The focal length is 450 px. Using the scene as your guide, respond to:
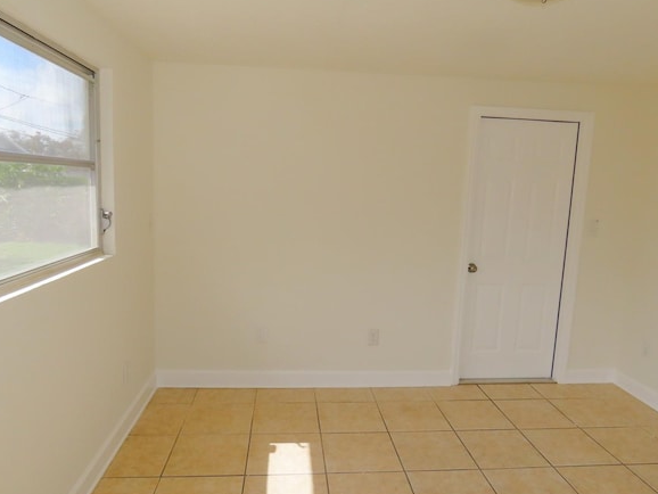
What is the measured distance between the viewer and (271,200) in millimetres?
3143

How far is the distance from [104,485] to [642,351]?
3.61m

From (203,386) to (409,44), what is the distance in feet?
8.64

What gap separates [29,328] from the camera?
1646mm

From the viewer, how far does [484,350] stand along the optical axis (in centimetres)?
346

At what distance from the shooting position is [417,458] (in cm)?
249

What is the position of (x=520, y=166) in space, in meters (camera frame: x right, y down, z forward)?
(1.40, -0.58, 3.26)

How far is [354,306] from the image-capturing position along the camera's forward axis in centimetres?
329

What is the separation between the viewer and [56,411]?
1866 mm

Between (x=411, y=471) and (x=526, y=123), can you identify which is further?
(x=526, y=123)

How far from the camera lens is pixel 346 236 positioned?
3211 millimetres

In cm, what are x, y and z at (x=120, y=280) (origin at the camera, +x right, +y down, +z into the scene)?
(-116, 19, 254)

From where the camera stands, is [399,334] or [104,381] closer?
[104,381]

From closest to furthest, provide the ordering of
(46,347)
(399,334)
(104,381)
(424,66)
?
(46,347) → (104,381) → (424,66) → (399,334)

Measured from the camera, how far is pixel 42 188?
73.3 inches

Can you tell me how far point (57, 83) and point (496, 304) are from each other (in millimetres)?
3063

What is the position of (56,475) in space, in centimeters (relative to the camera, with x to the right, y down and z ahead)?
(-113, 94, 187)

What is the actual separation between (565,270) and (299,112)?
2302 mm

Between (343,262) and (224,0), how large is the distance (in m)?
1.81

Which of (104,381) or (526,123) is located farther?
(526,123)

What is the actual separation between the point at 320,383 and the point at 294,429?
610 mm

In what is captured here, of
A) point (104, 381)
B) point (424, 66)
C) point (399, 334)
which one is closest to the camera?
point (104, 381)

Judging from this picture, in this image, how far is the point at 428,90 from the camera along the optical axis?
3.11 metres
